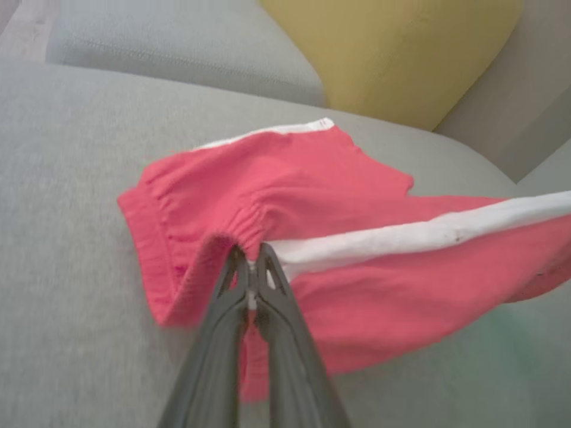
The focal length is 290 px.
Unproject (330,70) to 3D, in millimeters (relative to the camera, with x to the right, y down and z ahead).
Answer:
(109, -356, 747)

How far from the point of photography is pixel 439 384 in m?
0.222

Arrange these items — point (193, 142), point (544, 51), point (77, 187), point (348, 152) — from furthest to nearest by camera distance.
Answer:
point (544, 51), point (348, 152), point (193, 142), point (77, 187)

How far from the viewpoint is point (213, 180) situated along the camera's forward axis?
21.6 centimetres

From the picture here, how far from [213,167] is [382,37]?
1.914ft

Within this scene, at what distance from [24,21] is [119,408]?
61.26 inches

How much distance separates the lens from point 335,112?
1.634 ft

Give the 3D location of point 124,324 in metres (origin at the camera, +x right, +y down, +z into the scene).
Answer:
(-0.090, 0.062, 0.150)

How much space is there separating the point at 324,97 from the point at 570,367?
63.8 centimetres

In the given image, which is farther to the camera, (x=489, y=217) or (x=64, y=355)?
(x=489, y=217)

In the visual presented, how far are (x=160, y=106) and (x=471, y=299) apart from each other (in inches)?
12.47

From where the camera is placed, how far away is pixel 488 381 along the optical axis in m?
0.245

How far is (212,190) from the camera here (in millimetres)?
210

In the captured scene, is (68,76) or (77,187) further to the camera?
(68,76)

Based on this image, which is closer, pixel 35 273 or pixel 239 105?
pixel 35 273

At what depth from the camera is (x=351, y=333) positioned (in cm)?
13.7

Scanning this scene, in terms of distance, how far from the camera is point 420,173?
428mm

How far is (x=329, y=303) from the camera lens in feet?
0.446

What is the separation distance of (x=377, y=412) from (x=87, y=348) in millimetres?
182

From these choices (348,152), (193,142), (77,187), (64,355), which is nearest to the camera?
(64,355)

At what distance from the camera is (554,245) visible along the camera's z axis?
0.659 ft

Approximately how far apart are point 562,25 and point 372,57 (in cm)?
38.9

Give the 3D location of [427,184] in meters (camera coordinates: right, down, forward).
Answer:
(0.188, -0.039, 0.409)
